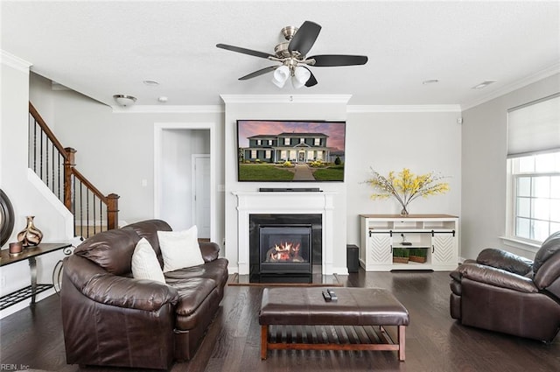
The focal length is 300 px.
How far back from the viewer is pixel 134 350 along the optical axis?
2100mm

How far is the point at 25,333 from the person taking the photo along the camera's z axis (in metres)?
2.73

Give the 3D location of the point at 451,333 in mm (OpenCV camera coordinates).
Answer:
(1570, 1350, 2764)

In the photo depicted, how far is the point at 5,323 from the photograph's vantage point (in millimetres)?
2916

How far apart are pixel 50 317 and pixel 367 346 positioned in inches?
122

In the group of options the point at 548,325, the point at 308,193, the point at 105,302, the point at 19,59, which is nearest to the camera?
the point at 105,302

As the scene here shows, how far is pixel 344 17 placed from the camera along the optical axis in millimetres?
2379

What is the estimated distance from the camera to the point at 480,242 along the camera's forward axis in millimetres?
4715

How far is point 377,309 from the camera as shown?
2.33 metres

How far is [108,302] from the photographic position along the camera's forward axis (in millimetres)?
2088

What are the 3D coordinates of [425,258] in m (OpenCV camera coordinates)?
(2.35, 1.17, 4.89)

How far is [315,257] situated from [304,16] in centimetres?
330

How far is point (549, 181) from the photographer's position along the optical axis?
12.0ft

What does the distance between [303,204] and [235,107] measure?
71.3 inches

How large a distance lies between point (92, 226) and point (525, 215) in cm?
667

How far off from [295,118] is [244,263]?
7.71 feet

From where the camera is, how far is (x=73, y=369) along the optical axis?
2.19 m

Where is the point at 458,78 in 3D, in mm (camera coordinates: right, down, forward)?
(2238, -1346, 3785)

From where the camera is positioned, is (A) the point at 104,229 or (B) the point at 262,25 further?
(A) the point at 104,229

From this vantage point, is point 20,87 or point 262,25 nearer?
point 262,25

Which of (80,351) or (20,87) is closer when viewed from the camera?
(80,351)

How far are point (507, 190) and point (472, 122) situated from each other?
1283 mm

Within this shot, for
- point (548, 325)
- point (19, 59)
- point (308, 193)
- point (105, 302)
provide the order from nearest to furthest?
point (105, 302)
point (548, 325)
point (19, 59)
point (308, 193)
